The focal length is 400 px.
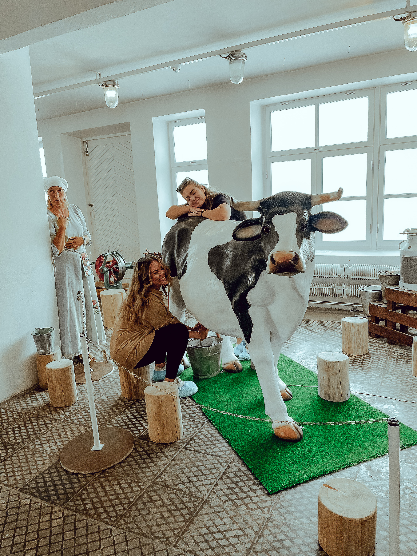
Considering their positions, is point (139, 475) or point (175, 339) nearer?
point (139, 475)

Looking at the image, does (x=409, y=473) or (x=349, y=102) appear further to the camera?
(x=349, y=102)

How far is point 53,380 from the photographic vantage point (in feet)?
9.93

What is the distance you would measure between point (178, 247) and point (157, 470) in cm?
154

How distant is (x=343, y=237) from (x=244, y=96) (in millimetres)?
2446

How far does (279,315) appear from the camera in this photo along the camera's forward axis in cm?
235

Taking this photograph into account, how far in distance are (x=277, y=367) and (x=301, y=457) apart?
128 centimetres

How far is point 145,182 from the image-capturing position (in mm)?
6504

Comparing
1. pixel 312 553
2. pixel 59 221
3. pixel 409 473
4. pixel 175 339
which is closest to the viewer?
pixel 312 553

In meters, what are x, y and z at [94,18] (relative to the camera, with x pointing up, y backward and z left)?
(1.64, -2.52, 0.72)

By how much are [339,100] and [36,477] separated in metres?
5.42

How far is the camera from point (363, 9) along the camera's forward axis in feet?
11.9

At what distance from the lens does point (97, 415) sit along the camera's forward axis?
2906mm

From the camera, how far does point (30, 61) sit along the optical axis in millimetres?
4465

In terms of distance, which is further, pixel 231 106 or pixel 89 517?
pixel 231 106

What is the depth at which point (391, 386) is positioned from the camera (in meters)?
3.09

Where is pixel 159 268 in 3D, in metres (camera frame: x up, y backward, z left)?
(0.07, -2.94, 0.36)

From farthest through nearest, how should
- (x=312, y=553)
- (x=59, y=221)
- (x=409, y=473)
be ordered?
(x=59, y=221), (x=409, y=473), (x=312, y=553)

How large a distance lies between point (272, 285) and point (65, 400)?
6.21ft

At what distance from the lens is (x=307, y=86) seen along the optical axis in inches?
203

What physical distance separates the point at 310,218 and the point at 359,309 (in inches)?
141

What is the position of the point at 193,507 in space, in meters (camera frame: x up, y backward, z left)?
(-1.12, -1.94, 0.08)

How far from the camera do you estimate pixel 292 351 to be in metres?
3.97
